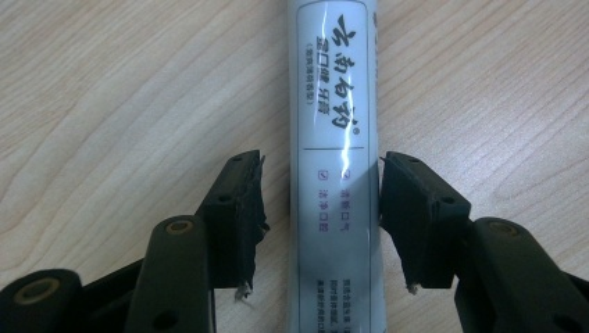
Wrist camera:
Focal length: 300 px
the spot at pixel (564, 115) distance from viewpoint (inches) = 4.6
the spot at pixel (416, 52) depth from viewpoint (inches) = 4.7
depth offset the spot at pixel (54, 165) relative to the spot at pixel (292, 305) (inches) = 1.5
the spot at pixel (102, 78) depth (inches) = 4.9
the spot at pixel (416, 52) / the spot at pixel (54, 165) distance (inches) = 6.1
depth order the spot at pixel (568, 304) vs the spot at pixel (296, 299) - farther = spot at pixel (296, 299)
